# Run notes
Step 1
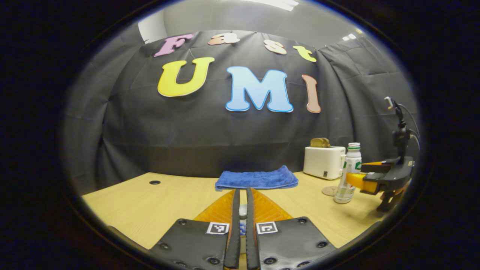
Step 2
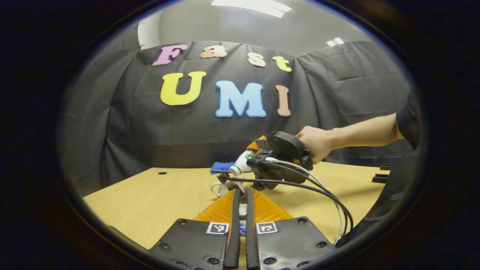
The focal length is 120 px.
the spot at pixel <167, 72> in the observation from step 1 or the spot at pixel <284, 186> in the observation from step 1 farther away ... The spot at pixel <167, 72> in the observation from step 1
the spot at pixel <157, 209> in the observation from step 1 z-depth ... 0.224 meters
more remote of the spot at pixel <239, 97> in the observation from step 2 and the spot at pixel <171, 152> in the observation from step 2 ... The spot at pixel <239, 97> in the observation from step 2
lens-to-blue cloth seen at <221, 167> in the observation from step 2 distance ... 0.693 meters
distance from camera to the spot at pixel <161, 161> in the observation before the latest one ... 0.557 meters
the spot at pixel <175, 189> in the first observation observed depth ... 0.398 meters
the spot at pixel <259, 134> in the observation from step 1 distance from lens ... 0.610 meters
